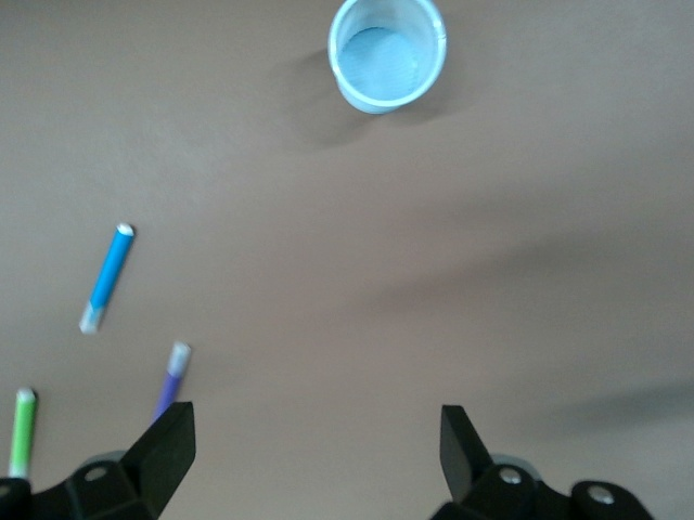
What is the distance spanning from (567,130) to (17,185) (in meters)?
0.58

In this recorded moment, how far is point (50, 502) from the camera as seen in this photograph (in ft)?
0.34

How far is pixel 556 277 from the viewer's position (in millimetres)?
468

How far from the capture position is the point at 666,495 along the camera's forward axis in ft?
1.75

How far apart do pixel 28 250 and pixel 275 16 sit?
0.37 metres

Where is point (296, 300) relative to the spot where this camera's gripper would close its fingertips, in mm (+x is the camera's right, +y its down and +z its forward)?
(-49, -16, 310)

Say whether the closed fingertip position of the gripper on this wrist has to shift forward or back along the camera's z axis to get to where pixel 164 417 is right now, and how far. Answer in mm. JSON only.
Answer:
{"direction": "back", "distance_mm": 28}

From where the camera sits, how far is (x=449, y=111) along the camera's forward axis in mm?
429

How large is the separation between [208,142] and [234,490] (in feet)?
1.40

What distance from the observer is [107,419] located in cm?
50.9

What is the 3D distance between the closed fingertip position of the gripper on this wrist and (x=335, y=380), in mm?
343

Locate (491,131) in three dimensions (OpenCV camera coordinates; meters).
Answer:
(0.147, -0.135, 0.433)

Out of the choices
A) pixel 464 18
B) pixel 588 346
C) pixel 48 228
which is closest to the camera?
pixel 464 18

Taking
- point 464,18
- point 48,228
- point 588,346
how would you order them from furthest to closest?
1. point 588,346
2. point 48,228
3. point 464,18

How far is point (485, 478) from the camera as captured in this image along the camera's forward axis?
105 mm

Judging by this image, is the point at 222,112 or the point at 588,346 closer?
the point at 222,112

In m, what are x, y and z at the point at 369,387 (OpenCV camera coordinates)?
(0.023, 0.149, 0.498)

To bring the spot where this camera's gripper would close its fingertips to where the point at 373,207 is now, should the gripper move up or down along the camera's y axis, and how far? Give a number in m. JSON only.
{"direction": "up", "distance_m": 0.118}

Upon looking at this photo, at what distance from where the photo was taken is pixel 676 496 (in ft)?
1.75

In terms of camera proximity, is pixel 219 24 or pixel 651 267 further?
pixel 651 267

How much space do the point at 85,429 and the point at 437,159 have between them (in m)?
0.53

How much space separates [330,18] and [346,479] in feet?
1.73

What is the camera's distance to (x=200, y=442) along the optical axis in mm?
516

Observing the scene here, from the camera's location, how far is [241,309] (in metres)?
0.48

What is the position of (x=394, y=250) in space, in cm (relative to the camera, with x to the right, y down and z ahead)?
(4.9, -1.2, 46.1)

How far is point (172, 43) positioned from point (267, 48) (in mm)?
94

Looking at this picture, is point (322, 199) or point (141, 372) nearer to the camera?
point (322, 199)
